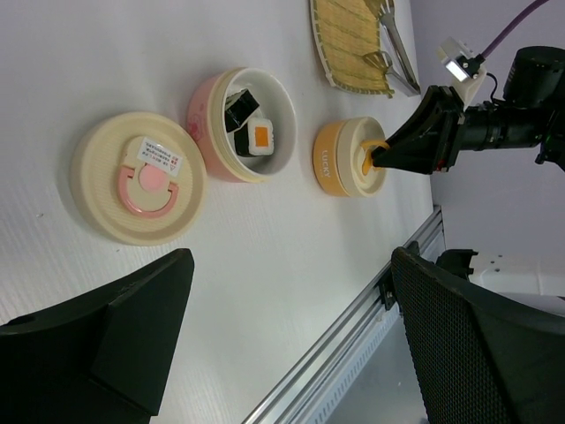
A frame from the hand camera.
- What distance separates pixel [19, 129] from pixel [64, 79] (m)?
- About 0.051 m.
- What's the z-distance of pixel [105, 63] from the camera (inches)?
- About 11.1 in.
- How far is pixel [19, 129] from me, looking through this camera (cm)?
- About 23.9 cm.
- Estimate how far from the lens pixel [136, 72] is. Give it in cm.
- About 30.2 cm.
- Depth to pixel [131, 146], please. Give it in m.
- About 0.283 m.
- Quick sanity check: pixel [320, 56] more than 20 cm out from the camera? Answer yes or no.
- Yes.
